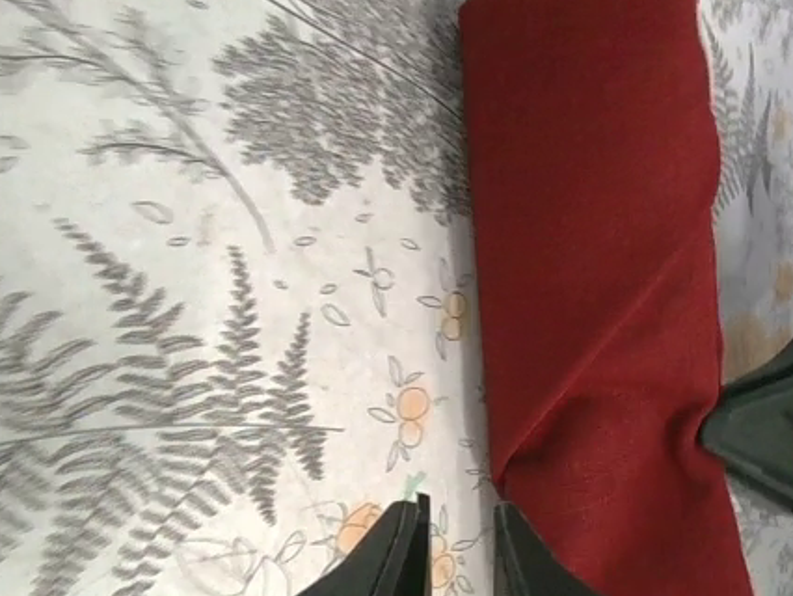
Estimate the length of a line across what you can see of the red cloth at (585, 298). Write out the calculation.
Real size ≈ 8.5 cm
Edge pixels: (481, 307), (715, 287)
Size in the image = √((715 - 481)² + (307 - 287)²) = 235 px
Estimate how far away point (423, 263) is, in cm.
25.8
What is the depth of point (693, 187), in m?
0.27
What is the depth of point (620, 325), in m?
0.27
